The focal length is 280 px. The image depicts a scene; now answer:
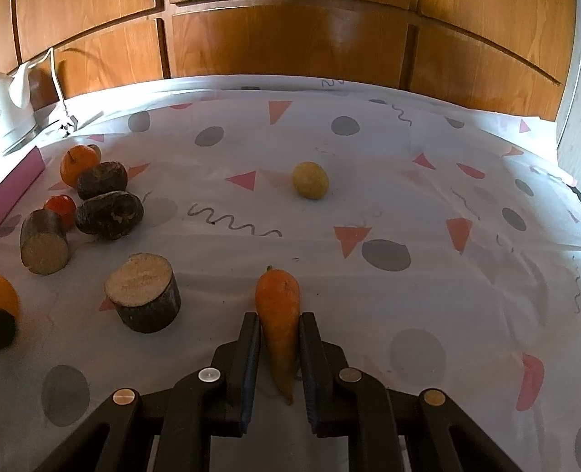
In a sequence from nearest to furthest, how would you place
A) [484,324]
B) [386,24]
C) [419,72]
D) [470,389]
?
[470,389]
[484,324]
[386,24]
[419,72]

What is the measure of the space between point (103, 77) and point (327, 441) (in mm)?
588

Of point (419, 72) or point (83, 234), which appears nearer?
point (83, 234)

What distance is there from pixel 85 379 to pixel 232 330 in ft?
0.254

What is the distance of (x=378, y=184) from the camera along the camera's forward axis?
0.724 ft

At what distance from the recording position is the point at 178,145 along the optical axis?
256 millimetres

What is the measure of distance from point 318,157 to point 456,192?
132 millimetres

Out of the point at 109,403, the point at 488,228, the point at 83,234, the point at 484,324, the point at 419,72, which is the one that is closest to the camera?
the point at 109,403

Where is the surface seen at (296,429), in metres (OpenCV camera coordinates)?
(0.003, 0.075, 0.089)

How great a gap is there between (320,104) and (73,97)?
0.490 meters

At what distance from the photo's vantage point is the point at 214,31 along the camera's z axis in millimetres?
337

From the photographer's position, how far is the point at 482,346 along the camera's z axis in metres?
0.116

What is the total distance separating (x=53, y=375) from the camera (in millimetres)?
86

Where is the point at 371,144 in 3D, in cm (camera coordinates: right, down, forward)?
(8.1, -9.1, 26.2)

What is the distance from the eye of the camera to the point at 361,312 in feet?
0.434

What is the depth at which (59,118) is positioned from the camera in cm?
36.7

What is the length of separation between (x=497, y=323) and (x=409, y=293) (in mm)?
62

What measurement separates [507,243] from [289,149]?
20.9 centimetres

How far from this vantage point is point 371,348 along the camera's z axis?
0.118 meters

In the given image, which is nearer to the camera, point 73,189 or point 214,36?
point 73,189

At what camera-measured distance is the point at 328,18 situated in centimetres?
32.3

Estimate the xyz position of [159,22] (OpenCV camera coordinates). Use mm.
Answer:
(-206, -354, 320)

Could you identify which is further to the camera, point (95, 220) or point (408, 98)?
point (408, 98)
